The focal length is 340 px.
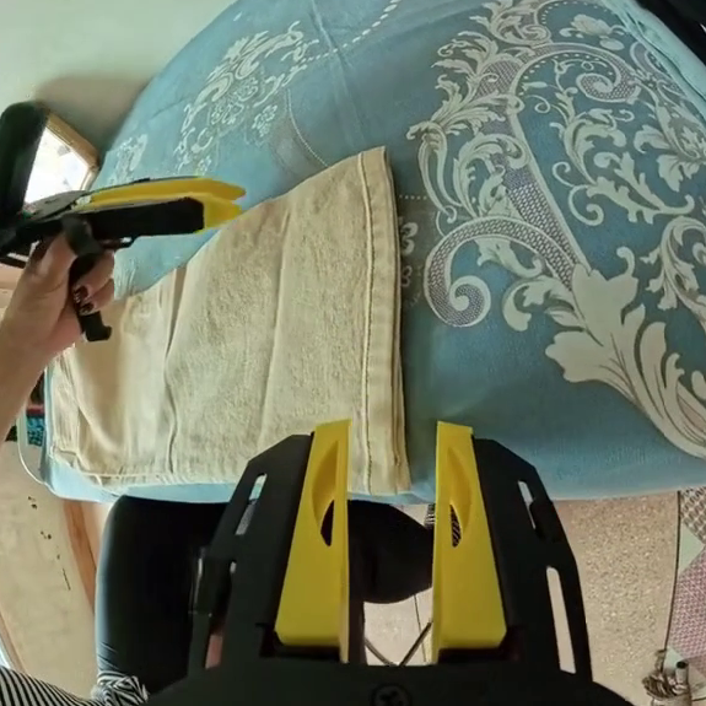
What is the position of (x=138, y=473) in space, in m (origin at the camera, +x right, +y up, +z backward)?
(-0.298, -0.144, -0.402)

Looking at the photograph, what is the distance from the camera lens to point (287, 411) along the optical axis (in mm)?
262

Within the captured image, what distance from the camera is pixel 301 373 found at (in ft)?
0.857

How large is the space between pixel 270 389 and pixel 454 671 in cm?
25.7

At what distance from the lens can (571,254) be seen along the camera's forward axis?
0.176 metres

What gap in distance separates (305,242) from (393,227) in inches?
3.16

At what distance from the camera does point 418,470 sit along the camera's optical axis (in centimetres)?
20.2

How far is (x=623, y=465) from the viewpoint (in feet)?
0.481

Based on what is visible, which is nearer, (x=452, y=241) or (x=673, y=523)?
(x=452, y=241)

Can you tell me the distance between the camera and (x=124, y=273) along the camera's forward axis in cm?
53.0

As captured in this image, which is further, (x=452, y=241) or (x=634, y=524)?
(x=634, y=524)

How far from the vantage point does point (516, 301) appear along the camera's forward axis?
0.188 metres

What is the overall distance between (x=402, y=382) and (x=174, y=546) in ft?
1.296

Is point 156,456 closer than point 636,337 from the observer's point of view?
No

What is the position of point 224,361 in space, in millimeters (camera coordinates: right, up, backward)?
(-124, -4, -323)

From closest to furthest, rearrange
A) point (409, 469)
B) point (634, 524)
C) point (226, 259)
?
point (409, 469) < point (226, 259) < point (634, 524)

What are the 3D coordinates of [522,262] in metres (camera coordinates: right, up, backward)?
(0.098, 0.059, -0.191)

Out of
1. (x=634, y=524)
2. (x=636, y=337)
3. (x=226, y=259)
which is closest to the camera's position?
(x=636, y=337)

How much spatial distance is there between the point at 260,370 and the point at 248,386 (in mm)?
20

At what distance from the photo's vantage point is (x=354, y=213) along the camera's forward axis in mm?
258

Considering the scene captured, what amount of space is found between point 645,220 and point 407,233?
0.510 ft

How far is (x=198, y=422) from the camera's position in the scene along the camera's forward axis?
0.335 metres

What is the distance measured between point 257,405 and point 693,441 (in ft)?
1.023
